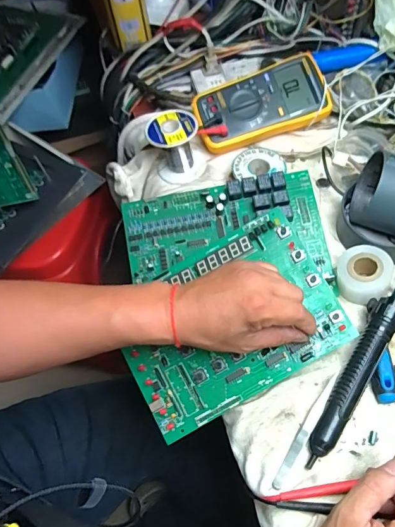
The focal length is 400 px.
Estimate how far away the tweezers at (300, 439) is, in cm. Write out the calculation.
Edges: (333, 375), (275, 490)
Physical size across the line of sight ~ 12.4 cm
Apparent size = sqrt((333 - 275)**2 + (490 - 375)**2) = 129 px
Distance from the camera = focal length * physical size / apparent size = 400 * 12.4 / 129 = 38.4 cm
